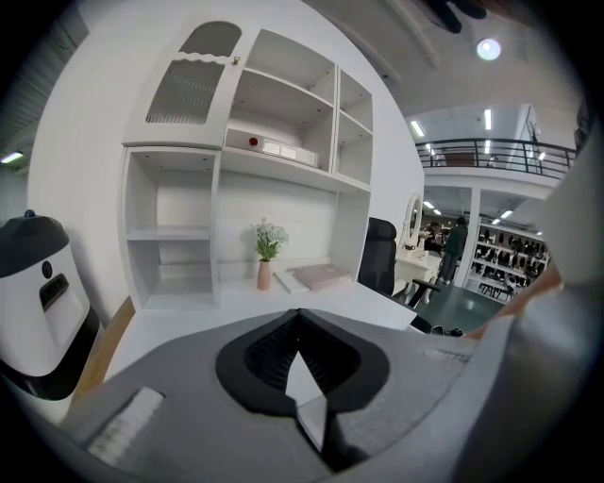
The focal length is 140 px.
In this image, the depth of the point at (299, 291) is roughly 61.2 centimetres.
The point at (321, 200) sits 83.9 centimetres from the camera.
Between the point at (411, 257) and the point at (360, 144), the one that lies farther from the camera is the point at (411, 257).
